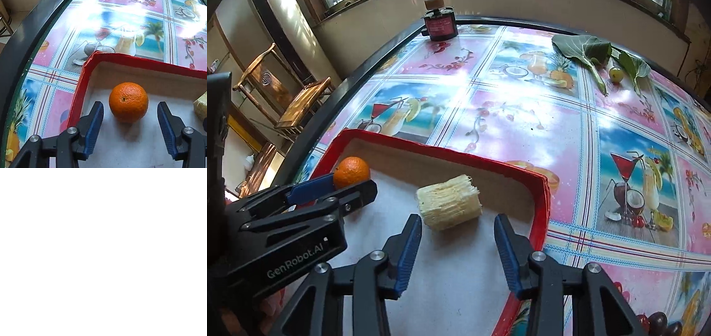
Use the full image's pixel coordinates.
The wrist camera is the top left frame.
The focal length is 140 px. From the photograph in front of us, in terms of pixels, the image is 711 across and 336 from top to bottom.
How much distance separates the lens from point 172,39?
0.174m

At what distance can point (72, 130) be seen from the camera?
0.082m

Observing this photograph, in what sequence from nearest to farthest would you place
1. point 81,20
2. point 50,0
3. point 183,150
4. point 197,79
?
1. point 183,150
2. point 197,79
3. point 81,20
4. point 50,0

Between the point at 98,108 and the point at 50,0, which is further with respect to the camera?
the point at 50,0

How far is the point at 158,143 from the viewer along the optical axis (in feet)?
0.391

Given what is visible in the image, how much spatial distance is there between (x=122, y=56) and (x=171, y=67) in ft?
0.166

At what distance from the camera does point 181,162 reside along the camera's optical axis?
4.24 inches

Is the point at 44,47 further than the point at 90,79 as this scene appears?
Yes

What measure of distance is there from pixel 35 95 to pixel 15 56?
0.069 m

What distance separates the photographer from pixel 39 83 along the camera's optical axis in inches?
6.09

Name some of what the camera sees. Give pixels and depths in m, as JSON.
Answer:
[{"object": "red-rimmed tray", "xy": [154, 65], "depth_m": 0.128}, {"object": "orange", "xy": [129, 102], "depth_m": 0.107}]

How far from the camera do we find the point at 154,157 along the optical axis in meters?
0.114

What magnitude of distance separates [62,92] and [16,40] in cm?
12.5

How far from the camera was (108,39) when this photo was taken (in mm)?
176

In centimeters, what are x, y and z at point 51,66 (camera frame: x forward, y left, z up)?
(16.3, 6.7, 2.1)

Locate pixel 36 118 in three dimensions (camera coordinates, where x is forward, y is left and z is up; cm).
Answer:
(13.9, 7.8, -4.0)

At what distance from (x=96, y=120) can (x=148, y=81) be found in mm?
76

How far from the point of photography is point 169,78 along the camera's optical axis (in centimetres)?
13.5
